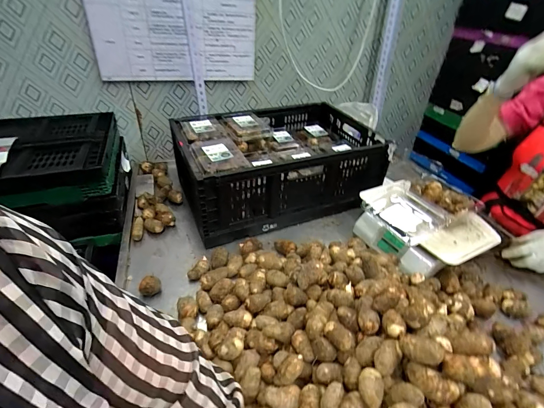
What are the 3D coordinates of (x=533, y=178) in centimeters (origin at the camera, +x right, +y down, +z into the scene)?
(66.0, -6.5, 74.4)

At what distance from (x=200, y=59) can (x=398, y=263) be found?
0.890m

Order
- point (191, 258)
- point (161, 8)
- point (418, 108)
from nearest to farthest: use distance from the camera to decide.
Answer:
1. point (191, 258)
2. point (161, 8)
3. point (418, 108)

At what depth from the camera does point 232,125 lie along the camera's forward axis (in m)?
0.942

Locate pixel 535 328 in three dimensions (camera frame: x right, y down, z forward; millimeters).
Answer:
(555, 262, 621)

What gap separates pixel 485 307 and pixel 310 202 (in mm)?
486

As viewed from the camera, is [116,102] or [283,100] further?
[283,100]

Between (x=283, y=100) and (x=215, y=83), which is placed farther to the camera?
(x=283, y=100)

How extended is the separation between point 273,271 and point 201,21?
83.0cm

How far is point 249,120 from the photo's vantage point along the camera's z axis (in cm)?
95.4

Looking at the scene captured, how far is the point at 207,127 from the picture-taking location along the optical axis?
2.938 ft

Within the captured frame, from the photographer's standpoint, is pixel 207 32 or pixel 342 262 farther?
pixel 207 32

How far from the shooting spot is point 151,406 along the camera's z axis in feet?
0.843

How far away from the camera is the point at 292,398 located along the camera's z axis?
0.449 metres

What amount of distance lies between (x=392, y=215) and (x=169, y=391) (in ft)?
2.101

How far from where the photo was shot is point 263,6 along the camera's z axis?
3.200ft

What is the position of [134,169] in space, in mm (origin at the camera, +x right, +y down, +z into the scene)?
(-503, -126, 1076)

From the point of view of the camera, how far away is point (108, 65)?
3.050ft

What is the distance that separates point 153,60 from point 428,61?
1028 mm

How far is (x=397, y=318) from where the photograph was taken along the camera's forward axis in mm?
464

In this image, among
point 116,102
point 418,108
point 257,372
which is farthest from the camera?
point 418,108

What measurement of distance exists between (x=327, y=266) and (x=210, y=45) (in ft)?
2.706

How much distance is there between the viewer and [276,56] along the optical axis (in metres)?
1.058
